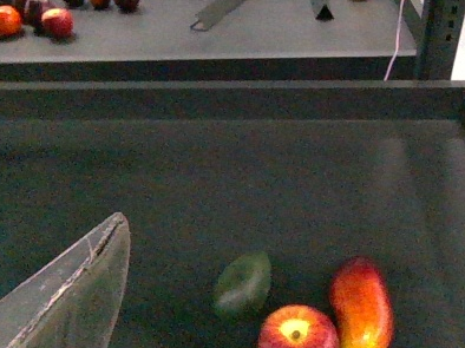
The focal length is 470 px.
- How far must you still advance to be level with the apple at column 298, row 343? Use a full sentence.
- To be level with the apple at column 298, row 343, the gripper must still advance 8.1 inches.
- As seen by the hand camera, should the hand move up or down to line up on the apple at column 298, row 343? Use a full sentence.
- For the jaws to point directly at the apple at column 298, row 343, the camera frame direction is down.
